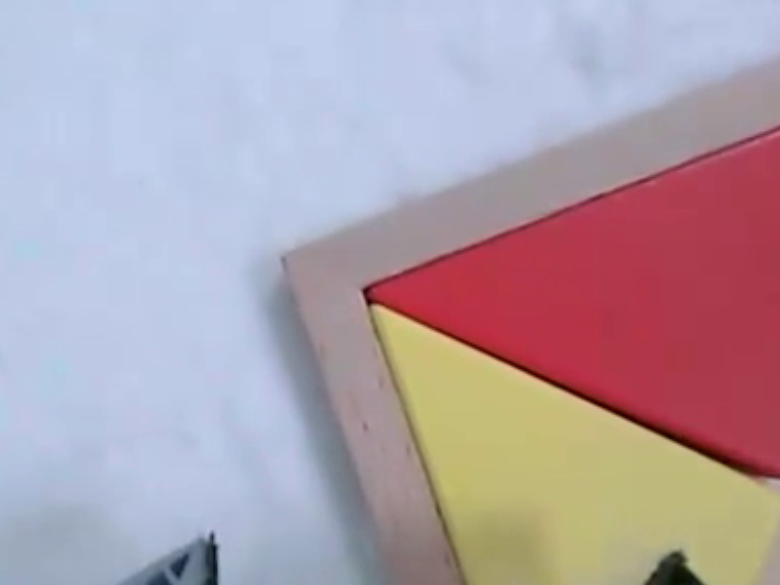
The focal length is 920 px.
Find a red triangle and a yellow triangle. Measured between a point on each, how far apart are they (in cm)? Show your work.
Red triangle: pixel (700, 286), depth ≈ 13.5 cm
Yellow triangle: pixel (561, 510), depth ≈ 13.7 cm
Offset in the image plane ≈ 3.8 cm
Depth offset = 13.7 - 13.5 = 0.2 cm
Straight-line distance = √(offset in the image plane² + depth offset²) = √(3.8² + 0.2²) = 3.8 cm
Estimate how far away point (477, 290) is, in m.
0.139
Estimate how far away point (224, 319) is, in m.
0.153
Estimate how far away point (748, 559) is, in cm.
13.4
